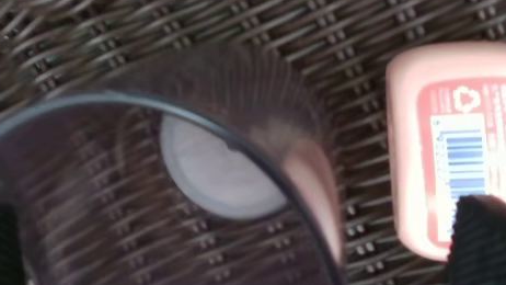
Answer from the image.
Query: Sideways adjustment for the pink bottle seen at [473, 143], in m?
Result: Right 0.058 metres.
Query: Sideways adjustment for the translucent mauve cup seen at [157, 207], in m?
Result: Left 0.021 metres.
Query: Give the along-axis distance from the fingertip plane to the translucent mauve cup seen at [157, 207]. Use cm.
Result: 7.1 centimetres.
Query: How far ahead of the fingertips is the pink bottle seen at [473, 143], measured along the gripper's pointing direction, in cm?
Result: 3.6 centimetres.
